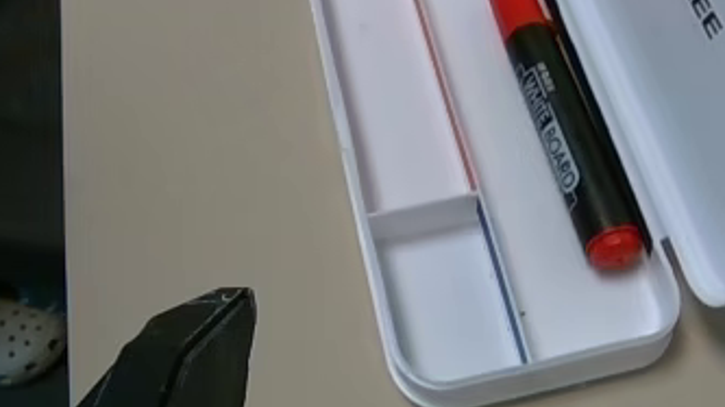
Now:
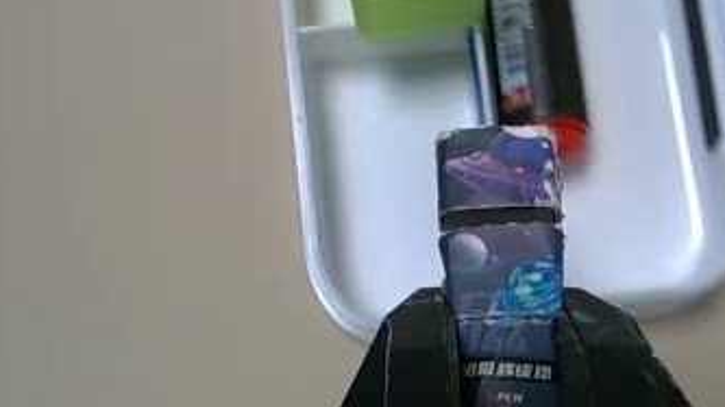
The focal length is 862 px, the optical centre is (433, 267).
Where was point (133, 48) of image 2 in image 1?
[258, 245]
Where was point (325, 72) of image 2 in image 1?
[386, 246]
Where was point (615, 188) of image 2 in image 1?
[589, 286]
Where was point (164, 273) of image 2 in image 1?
[290, 381]
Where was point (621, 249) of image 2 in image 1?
[600, 324]
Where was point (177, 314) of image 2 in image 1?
[302, 406]
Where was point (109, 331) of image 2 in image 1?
out of view
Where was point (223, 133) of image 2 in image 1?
[322, 289]
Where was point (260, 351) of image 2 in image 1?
out of view
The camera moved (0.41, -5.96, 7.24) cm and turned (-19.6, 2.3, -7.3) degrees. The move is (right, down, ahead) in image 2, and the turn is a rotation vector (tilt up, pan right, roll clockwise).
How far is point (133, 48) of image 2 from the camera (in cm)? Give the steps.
Match in image 1: (258, 245)
Lens distortion: small
Without the rotation = (258, 245) rotated by (19.6, -2.3, 7.3) degrees = (231, -93)
Shift in y = -93 - 48 = -141 px
Pixels from centre = -93 - 267 = -360 px
Depth = (focal length * move down - pixels from centre * move ahead) / shift = (862 * (-5.96) - (-360) * 7.24) / (-141) = (-5137.52 - (-2606.4)) / (-141) = -2531.12 / (-141) = 18.0 cm
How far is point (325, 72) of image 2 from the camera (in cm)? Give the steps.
Match in image 1: (386, 246)
Lens distortion: small
Without the rotation = (386, 246) rotated by (19.6, -2.3, 7.3) degrees = (369, -72)
Shift in y = -72 - 72 = -144 px
Pixels from centre = -72 - 267 = -339 px
Depth = (focal length * move down - pixels from centre * move ahead) / shift = (862 * (-5.96) - (-339) * 7.24) / (-144) = (-5137.52 - (-2454.36)) / (-144) = -2683.16 / (-144) = 18.6 cm
